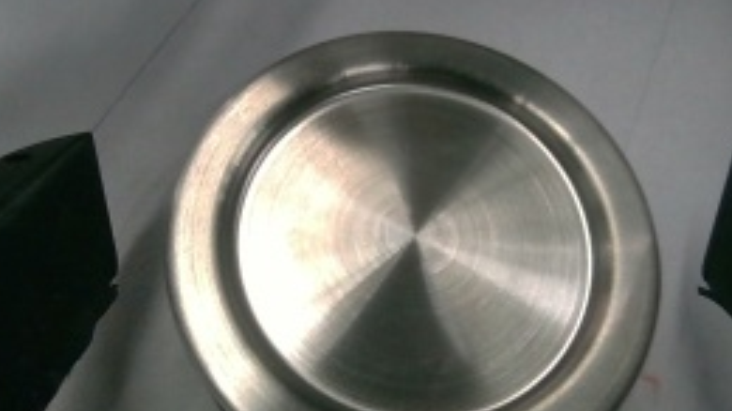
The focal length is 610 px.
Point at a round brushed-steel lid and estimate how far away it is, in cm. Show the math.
Pixel: (415, 251)
Endpoints: (170, 268), (657, 268)
Apparent span = 657 - 170 = 487 px
Real span ≈ 7.1 cm
Distance from the camera = focal length · real span / apparent span = 610 · 7.1 / 487 = 8.9 cm
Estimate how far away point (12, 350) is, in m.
0.066
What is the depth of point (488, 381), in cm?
8.3
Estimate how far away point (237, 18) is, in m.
0.127
